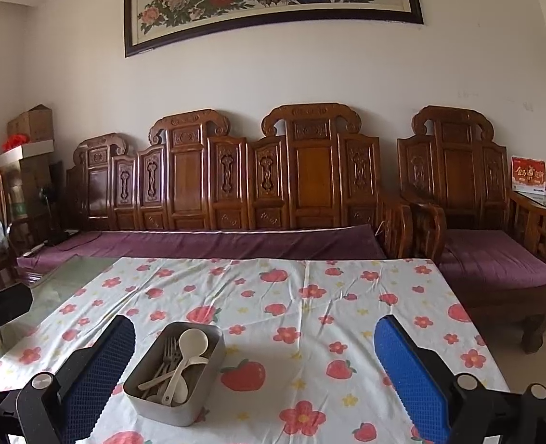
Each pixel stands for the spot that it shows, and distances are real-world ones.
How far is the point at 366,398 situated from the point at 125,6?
2315 mm

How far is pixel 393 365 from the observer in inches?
3.68

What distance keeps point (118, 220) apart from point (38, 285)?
970 millimetres

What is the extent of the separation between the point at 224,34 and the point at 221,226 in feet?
3.651

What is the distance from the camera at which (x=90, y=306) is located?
0.693 metres

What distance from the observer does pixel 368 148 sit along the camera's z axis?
1434mm

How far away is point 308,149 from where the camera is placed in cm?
149.5

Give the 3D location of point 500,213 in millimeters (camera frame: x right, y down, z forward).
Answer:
(1267, -65, 1288)

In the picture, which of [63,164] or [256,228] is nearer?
[256,228]

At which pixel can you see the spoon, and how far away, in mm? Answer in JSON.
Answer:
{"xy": [192, 343], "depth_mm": 510}

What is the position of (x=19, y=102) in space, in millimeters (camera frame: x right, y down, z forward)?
(-2239, -1129, 1773)

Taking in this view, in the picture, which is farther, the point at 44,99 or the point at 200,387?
the point at 44,99

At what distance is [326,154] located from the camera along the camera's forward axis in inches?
58.24

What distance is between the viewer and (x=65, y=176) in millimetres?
1829

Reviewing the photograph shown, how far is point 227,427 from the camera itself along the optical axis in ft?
1.190

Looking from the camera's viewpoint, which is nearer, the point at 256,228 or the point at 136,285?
the point at 136,285

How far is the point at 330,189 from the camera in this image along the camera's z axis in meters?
1.488

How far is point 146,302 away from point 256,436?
0.493 m
